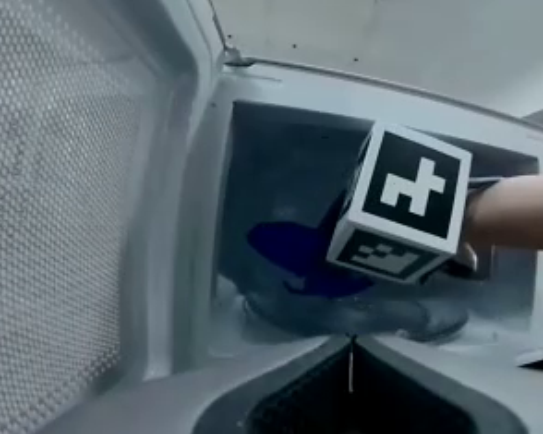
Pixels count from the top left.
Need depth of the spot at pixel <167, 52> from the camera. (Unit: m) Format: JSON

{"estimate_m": 0.116}

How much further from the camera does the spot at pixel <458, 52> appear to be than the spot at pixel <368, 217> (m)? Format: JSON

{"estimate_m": 2.699}

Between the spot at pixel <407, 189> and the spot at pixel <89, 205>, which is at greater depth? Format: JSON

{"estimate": "spot at pixel <407, 189>"}

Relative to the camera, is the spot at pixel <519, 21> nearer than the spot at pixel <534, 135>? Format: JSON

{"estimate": false}

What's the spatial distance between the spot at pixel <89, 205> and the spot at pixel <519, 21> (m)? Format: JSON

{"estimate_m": 3.738}

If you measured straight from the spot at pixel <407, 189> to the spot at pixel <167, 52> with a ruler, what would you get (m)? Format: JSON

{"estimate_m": 0.136}

